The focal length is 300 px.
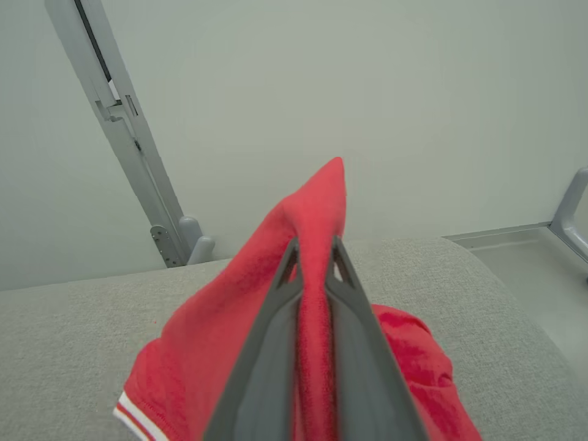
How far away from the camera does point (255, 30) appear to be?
0.39 meters

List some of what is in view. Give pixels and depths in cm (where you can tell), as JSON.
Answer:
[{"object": "garment", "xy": [315, 201]}, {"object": "footed post", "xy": [579, 242], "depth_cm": 68.4}]

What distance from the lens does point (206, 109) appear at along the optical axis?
17.78 inches

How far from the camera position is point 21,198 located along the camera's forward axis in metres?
0.51

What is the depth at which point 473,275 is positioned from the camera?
31.9 centimetres

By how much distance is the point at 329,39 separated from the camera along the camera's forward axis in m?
0.41

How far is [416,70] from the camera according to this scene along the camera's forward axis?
1.437ft

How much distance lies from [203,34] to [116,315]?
1.162ft

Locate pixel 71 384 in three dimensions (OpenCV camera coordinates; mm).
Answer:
(-174, 129, 232)

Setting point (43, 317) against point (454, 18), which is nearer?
point (43, 317)

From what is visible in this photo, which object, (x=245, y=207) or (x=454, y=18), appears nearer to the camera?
(x=454, y=18)

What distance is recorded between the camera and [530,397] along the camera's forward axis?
21.2 cm

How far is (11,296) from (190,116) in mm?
316

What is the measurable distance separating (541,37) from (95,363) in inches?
26.65

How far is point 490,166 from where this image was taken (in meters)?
0.55

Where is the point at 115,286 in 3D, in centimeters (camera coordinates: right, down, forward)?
(-19.4, 7.2, 32.8)

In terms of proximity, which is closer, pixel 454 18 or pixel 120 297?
pixel 120 297

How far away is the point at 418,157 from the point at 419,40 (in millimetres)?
187
